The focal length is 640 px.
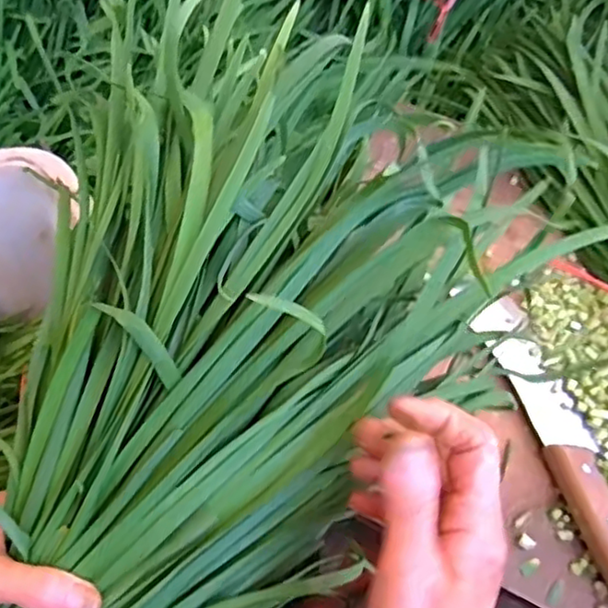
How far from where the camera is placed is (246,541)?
31.4cm

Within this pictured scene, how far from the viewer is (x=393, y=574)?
25.6 centimetres

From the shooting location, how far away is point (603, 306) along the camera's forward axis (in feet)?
1.97

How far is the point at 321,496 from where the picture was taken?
339 mm

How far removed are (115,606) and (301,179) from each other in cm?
22.5

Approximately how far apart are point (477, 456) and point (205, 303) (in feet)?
0.45

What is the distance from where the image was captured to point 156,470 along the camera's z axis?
0.964ft

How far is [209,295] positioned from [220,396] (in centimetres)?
4.9

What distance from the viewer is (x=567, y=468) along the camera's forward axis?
50.0cm

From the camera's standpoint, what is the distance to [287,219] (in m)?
0.30

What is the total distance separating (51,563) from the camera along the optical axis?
0.945ft

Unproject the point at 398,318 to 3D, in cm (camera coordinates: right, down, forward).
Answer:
(4.3, 0.9, 32.5)

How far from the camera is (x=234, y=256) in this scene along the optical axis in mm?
306

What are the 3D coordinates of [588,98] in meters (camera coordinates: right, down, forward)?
(0.252, -0.183, 0.667)

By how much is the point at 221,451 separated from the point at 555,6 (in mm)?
715

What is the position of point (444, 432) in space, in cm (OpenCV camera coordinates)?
(5.8, 5.7, 28.7)

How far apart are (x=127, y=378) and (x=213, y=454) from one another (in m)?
0.06
